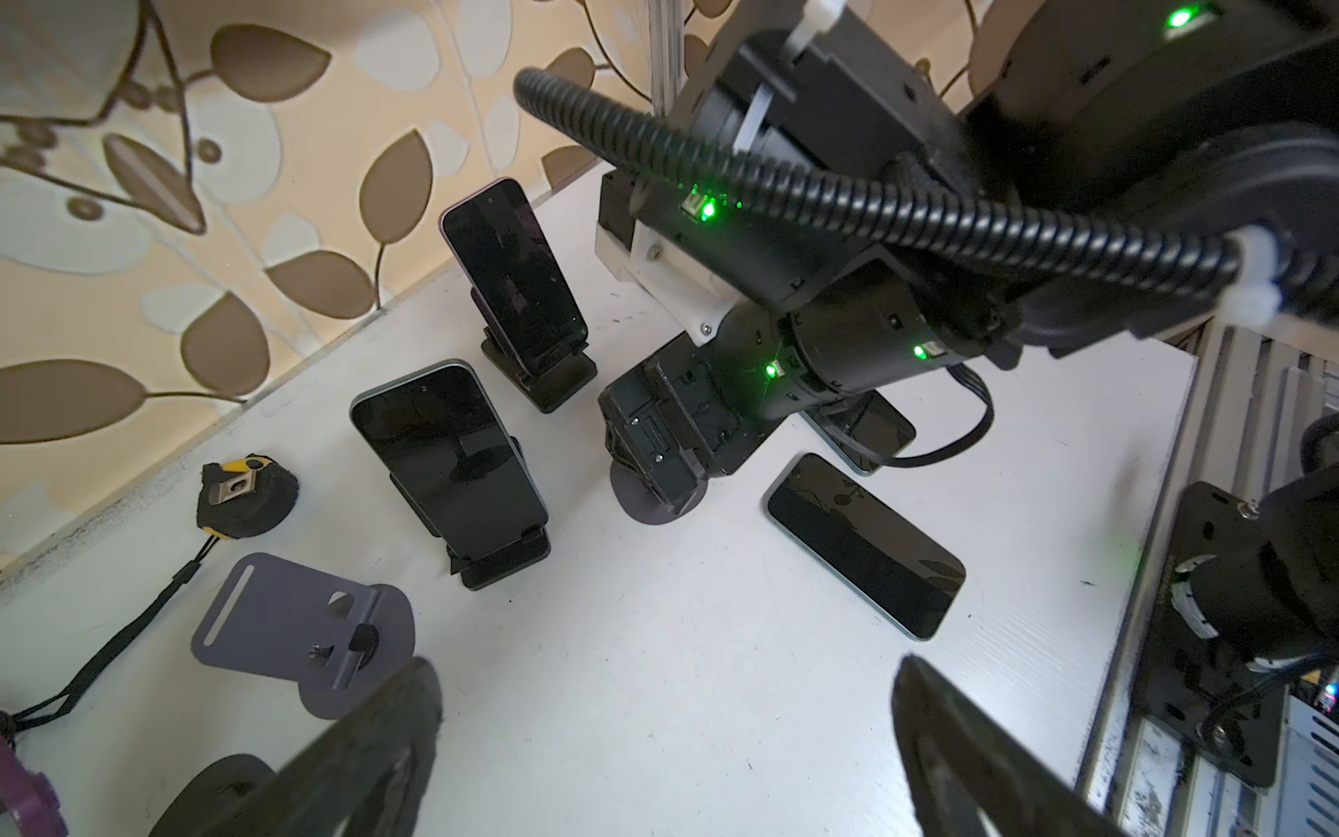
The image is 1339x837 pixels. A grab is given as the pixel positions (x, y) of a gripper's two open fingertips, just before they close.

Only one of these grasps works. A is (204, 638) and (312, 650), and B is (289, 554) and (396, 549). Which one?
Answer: A

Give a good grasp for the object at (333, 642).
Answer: [[233, 706], [316, 541]]

